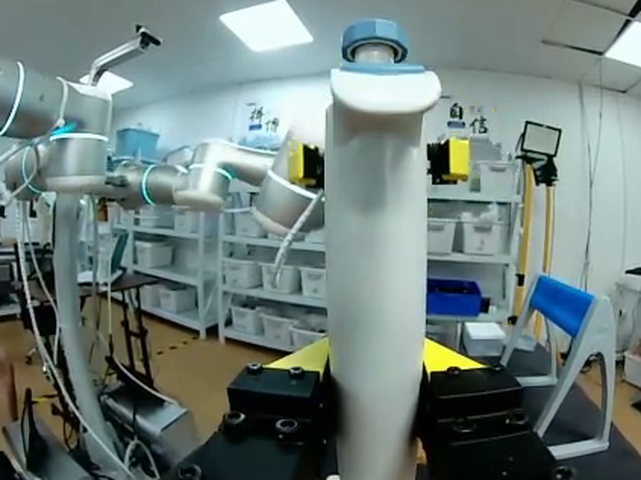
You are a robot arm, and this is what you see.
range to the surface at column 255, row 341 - 8.5 ft
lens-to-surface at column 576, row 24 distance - 4.3 ft
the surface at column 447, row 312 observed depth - 6.5 ft
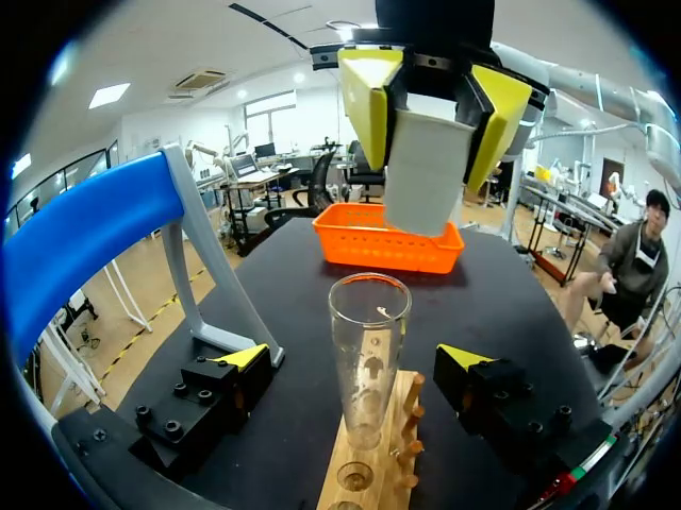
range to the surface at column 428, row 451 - 0.5 ft
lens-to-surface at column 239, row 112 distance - 15.4 ft
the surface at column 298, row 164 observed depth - 16.0 ft
